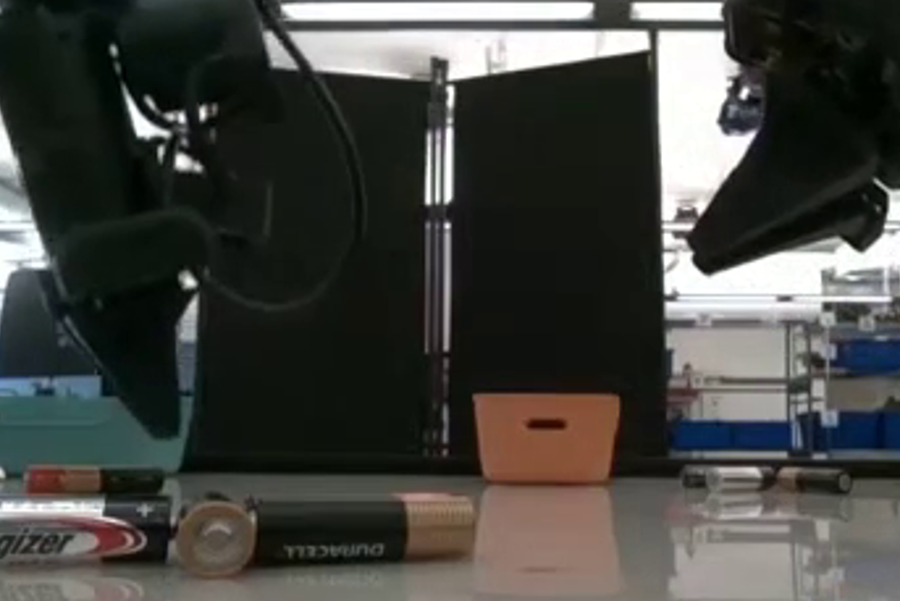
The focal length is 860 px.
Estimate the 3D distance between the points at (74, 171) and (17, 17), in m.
0.074
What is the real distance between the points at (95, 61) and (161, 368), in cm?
14.9
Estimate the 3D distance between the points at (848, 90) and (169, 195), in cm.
31.0
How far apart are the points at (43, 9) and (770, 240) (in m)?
0.358
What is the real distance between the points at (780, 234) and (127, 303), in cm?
29.4
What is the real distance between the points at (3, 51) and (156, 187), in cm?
8.7
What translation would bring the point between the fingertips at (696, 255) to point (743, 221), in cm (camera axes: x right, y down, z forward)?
1.4, -1.2, -2.2
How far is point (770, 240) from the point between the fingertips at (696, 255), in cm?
3.5
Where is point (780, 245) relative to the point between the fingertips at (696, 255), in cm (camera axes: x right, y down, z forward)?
3.8, -0.5, 0.6
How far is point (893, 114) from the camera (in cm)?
32.6
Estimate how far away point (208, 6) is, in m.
0.406
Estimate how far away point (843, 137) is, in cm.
32.7
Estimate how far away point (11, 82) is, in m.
0.394
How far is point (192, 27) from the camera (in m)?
0.404
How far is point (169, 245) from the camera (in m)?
0.356
